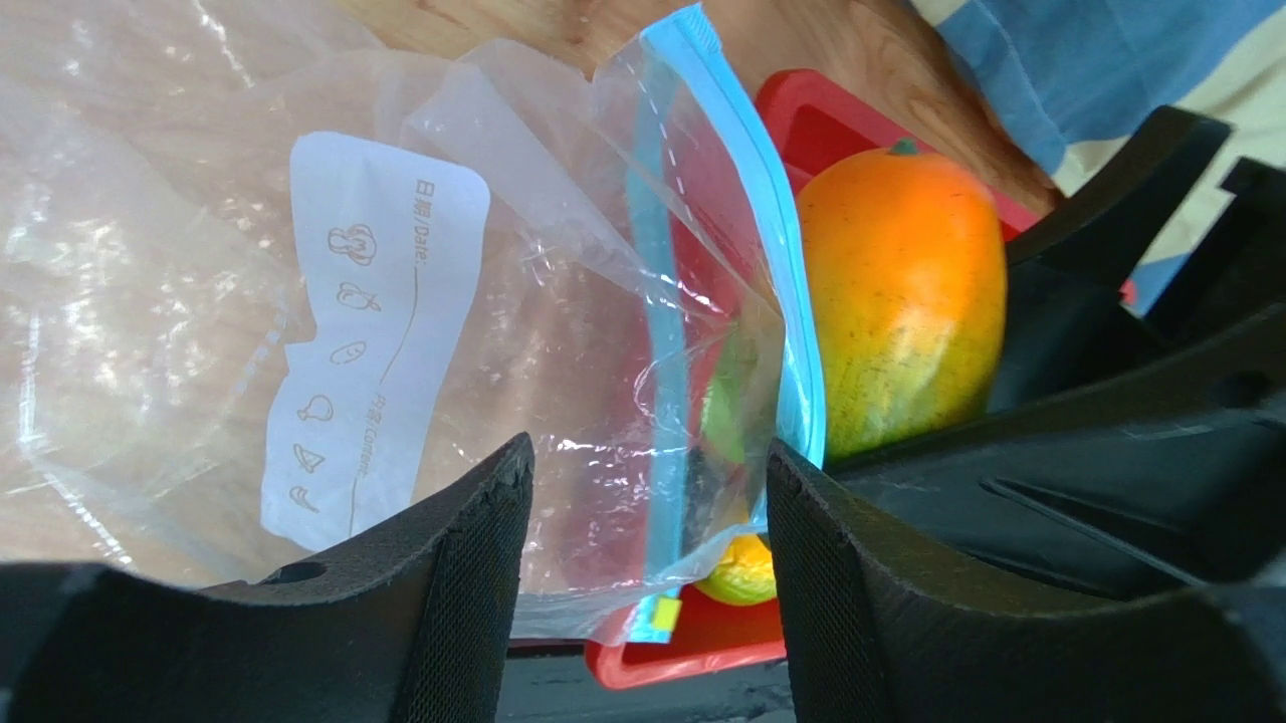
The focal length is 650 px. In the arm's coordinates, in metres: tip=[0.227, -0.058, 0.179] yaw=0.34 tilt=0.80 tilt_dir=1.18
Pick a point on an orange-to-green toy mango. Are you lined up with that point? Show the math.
Orange-to-green toy mango: pixel (899, 222)
Going straight down, the gripper lands at: (429, 310)
Error right in the image: about 0.046 m
Error up in the image: about 0.050 m
Image right, in the arm's axes = (cos(yaw), sin(yaw)) = (cos(0.34), sin(0.34)) = (0.943, 0.333)
Image up, in the arm's axes = (-sin(yaw), cos(yaw)) = (-0.333, 0.943)
Move = error right * image right + error up * image up = 0.046 * (0.943, 0.333) + 0.050 * (-0.333, 0.943) = (0.027, 0.062) m
Target = tip + move = (0.227, -0.058) + (0.027, 0.062) = (0.254, 0.004) m
Distance to move = sqrt(0.027^2 + 0.062^2) = 0.068 m
Lined up (within 0.02 m)? 0.068 >= 0.02, so no
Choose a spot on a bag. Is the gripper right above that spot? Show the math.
Bag: pixel (314, 368)
Going straight down, the gripper lands at: (429, 310)
Error right in the image: about -0.049 m
Error up in the image: about -0.018 m
Image right, in the arm's axes = (cos(yaw), sin(yaw)) = (cos(0.34), sin(0.34)) = (0.943, 0.333)
Image up, in the arm's axes = (-sin(yaw), cos(yaw)) = (-0.333, 0.943)
Move = error right * image right + error up * image up = -0.049 * (0.943, 0.333) + (-0.018) * (-0.333, 0.943) = (-0.040, -0.033) m
Target = tip + move = (0.227, -0.058) + (-0.040, -0.033) = (0.187, -0.091) m
Distance to move = sqrt((-0.040)^2 + (-0.033)^2) = 0.052 m
Lined up (within 0.02 m)? 0.052 >= 0.02, so no
